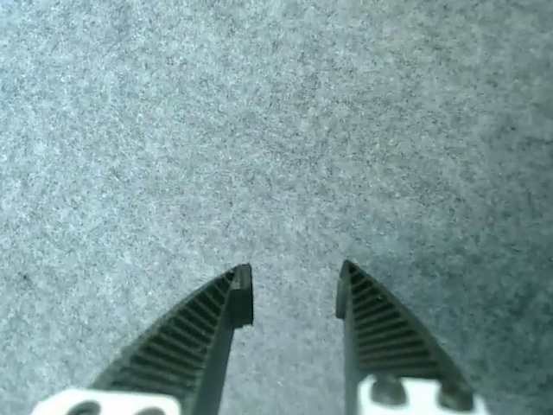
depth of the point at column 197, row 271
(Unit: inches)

8.3 in.

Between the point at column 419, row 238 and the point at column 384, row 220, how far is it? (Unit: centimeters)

1.8 cm.

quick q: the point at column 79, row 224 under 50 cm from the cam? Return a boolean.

True

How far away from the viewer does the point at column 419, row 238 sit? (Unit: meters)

0.192 m.

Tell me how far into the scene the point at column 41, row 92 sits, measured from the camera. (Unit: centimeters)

24.6 cm.

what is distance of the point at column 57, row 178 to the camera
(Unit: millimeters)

234 mm.

